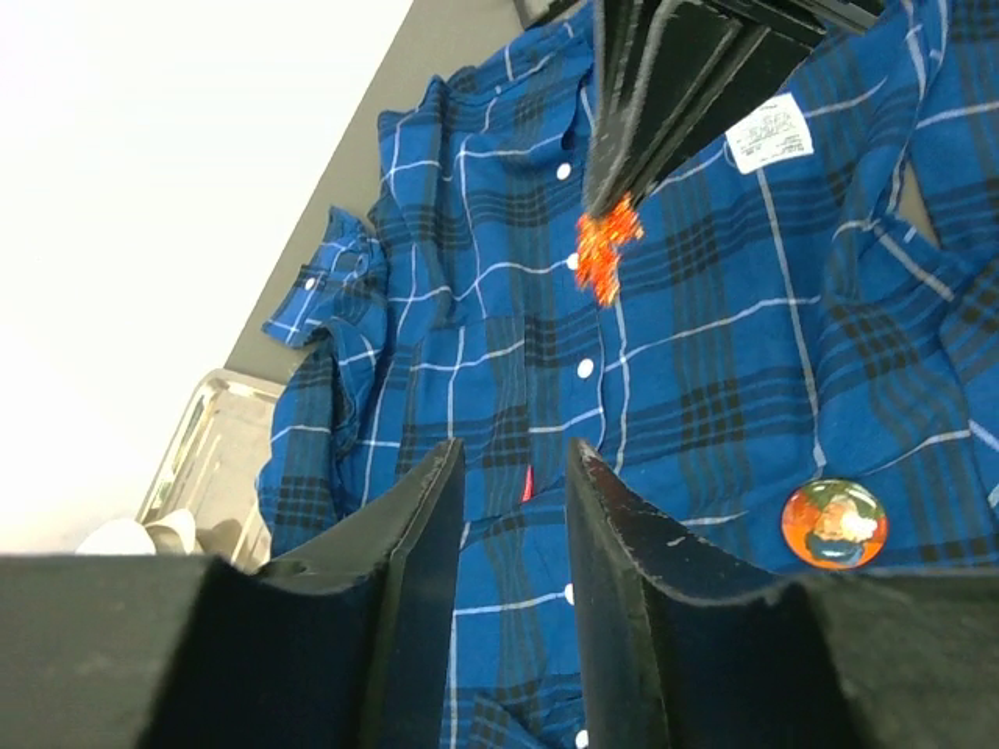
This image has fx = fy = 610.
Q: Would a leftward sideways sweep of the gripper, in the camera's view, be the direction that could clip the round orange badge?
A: no
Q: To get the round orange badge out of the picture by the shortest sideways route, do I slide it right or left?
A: right
